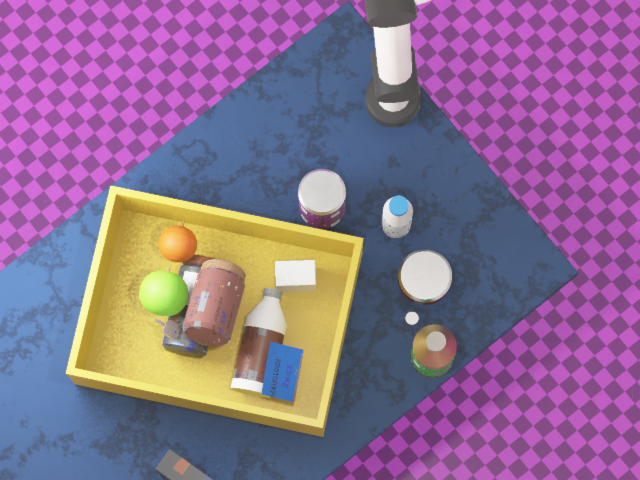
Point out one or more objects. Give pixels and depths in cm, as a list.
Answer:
- bottle (258,342): 346.8 cm

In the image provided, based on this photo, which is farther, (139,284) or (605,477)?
(605,477)

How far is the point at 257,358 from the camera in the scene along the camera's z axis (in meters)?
3.46

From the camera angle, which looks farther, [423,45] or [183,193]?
[423,45]

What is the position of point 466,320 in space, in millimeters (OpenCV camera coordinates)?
(232, 127, 3541)

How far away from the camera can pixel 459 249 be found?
3564 millimetres

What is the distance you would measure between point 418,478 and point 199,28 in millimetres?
973

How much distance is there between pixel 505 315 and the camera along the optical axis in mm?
3542

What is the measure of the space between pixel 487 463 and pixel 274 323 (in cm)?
86.1

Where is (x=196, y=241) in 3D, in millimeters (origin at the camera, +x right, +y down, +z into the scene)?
(-192, 2, 3477)

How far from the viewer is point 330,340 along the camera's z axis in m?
3.53

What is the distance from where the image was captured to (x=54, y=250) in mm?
3569

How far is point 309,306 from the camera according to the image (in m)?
3.54

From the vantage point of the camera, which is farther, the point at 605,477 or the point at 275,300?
the point at 605,477

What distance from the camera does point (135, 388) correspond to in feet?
11.17

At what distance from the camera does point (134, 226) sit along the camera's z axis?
357.2cm

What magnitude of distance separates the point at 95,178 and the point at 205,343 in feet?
3.14

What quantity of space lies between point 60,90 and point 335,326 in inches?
41.45
